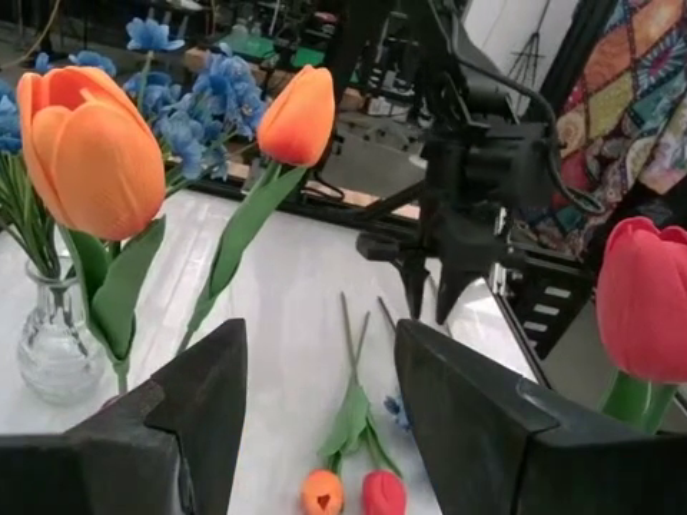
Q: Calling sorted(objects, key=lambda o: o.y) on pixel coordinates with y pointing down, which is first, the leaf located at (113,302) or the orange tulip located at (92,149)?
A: The orange tulip.
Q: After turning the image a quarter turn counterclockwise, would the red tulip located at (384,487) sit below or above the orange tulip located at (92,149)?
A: Above.
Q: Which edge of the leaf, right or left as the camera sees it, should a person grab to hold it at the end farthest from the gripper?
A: Left.
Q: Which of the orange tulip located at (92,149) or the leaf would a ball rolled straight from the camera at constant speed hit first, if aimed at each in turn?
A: The orange tulip.
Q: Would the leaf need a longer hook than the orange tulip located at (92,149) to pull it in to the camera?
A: Yes.
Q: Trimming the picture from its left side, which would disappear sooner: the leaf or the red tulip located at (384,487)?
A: The leaf.
